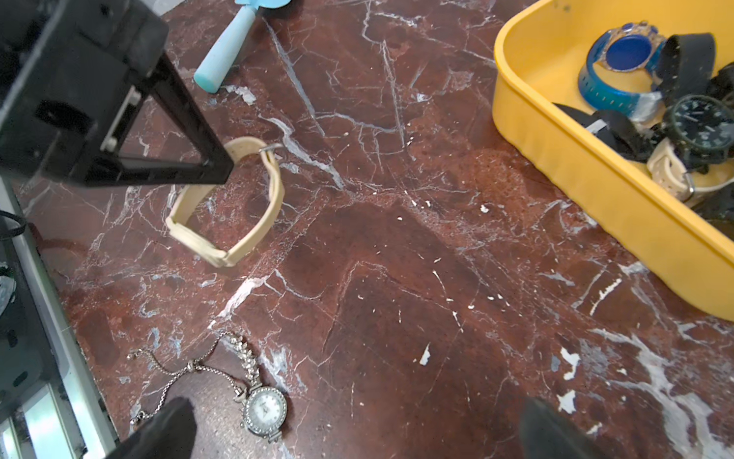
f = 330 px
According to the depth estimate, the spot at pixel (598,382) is 8.0 inches from the camera.
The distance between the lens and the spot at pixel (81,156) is 4.7 inches.
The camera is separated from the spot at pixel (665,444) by 7.4 inches.
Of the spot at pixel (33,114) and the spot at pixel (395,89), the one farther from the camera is the spot at pixel (395,89).
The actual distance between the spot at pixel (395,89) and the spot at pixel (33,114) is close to 11.1 inches.
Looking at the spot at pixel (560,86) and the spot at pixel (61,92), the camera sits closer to the spot at pixel (61,92).
